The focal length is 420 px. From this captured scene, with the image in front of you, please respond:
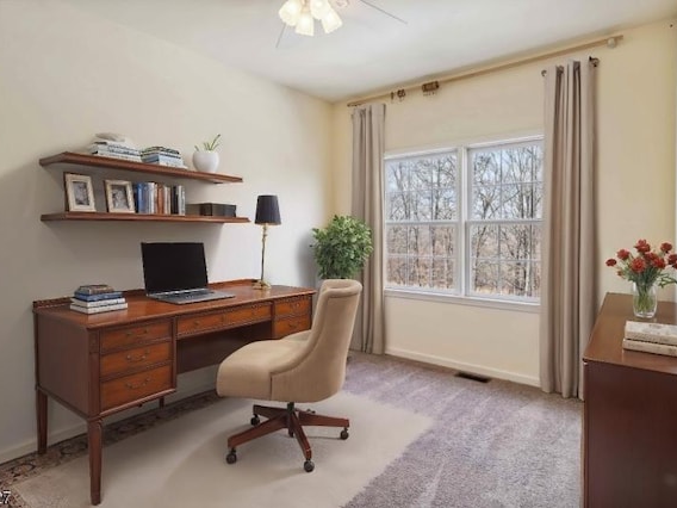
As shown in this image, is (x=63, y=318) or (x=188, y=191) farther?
(x=188, y=191)

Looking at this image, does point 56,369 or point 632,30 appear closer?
point 56,369

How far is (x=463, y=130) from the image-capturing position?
3.62m

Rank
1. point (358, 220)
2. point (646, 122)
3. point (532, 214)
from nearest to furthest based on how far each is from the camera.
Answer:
point (646, 122) → point (532, 214) → point (358, 220)

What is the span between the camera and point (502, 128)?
3.42 m

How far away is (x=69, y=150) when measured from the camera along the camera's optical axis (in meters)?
2.45

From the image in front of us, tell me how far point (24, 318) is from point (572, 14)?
146 inches

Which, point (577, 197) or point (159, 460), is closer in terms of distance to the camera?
point (159, 460)

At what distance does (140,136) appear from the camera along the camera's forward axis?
277 cm

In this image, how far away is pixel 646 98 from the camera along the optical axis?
112 inches

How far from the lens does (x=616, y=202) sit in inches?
117

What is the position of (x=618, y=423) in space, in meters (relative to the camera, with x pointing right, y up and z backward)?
(0.87, -0.53, -1.33)

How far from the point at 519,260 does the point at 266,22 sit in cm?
260

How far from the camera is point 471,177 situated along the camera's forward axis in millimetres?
3699

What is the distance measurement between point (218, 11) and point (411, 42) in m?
1.33

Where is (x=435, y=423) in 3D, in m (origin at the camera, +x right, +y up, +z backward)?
(0.60, -1.06, -2.65)

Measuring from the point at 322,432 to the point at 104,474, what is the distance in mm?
1158

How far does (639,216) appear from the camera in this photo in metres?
2.89

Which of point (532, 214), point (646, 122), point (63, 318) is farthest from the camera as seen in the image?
point (532, 214)

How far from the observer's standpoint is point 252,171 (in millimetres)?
3529

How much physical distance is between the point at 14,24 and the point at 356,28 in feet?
6.39

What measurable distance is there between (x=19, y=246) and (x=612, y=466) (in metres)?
2.83

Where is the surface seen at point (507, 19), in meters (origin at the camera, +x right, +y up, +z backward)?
(1.07, 1.50, -2.73)
